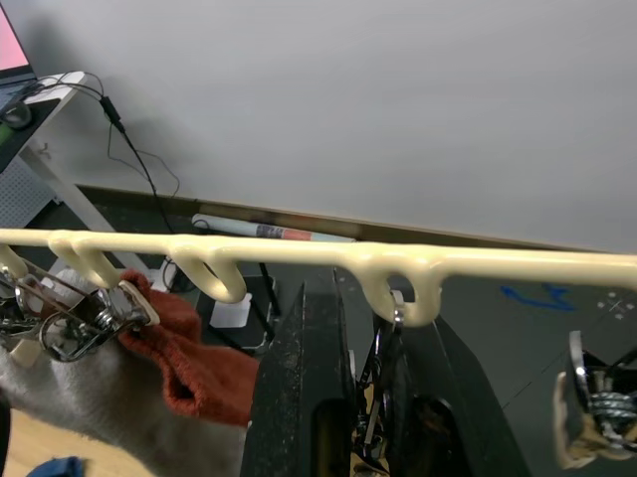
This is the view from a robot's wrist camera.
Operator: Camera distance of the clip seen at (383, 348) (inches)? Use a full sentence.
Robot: Relative to the camera, the clip seen at (383, 348) sits at a depth of 2.9 inches.
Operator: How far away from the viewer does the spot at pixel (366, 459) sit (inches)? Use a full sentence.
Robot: Measured from the camera, the spot at pixel (366, 459) is 3.0 inches away.
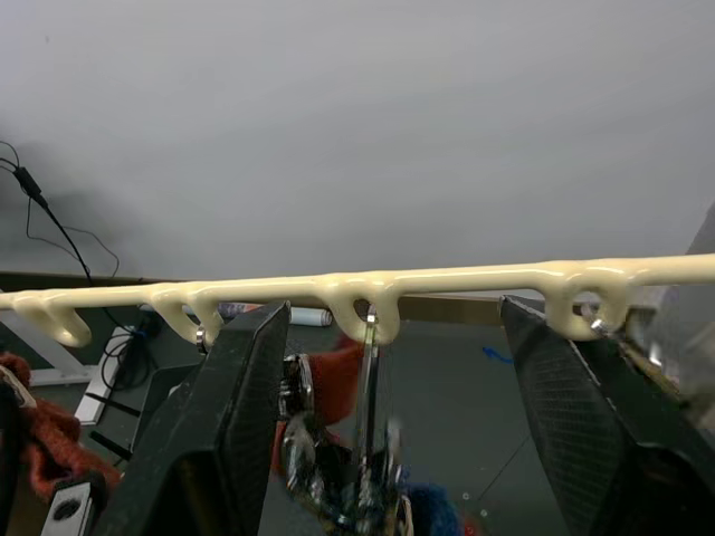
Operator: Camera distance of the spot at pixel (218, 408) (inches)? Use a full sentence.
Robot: Relative to the camera, the spot at pixel (218, 408) sits at a depth of 2.5 inches.
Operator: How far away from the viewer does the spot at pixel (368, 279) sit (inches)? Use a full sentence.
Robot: Measured from the camera, the spot at pixel (368, 279) is 3.9 inches away.
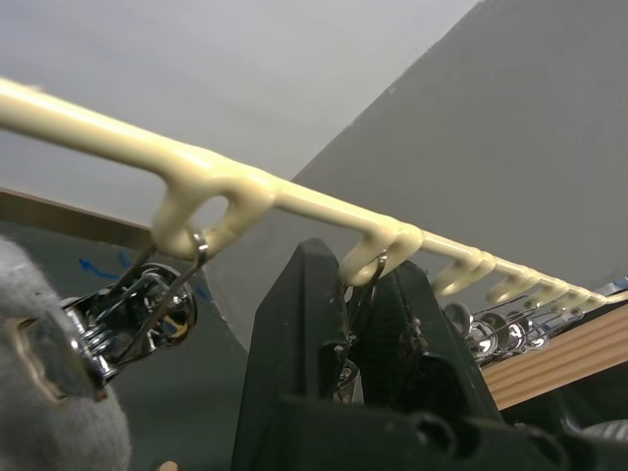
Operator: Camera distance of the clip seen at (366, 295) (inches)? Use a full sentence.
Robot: Relative to the camera, the clip seen at (366, 295) sits at a depth of 3.1 inches.
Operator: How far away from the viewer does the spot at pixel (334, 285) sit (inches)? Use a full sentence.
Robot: Measured from the camera, the spot at pixel (334, 285) is 2.9 inches away.
